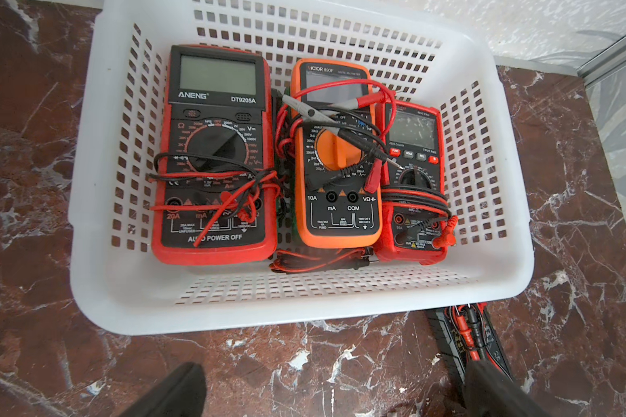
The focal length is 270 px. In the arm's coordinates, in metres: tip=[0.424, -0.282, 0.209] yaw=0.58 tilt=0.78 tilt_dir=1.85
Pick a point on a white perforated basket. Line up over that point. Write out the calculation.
White perforated basket: at (284, 311)
Going straight down, the gripper lands at: (279, 326)
Offset right in the image ≈ -0.007 m
Offset up in the image ≈ 0.018 m
Image right, in the arm's axes = (cos(yaw), sin(yaw)) = (cos(0.58), sin(0.58)) = (0.836, 0.548)
Image up, in the arm's axes = (-sin(yaw), cos(yaw)) = (-0.548, 0.836)
Move = offset right × image right + offset up × image up = -0.007 × (0.836, 0.548) + 0.018 × (-0.548, 0.836) = (-0.016, 0.011) m
New position = tip + move = (0.424, -0.282) + (-0.016, 0.011) = (0.408, -0.271) m
Length of the move = √((-0.016)² + 0.011²) = 0.019 m
Lined up to begin with (within 0.02 m)? 0.019 < 0.02, so yes
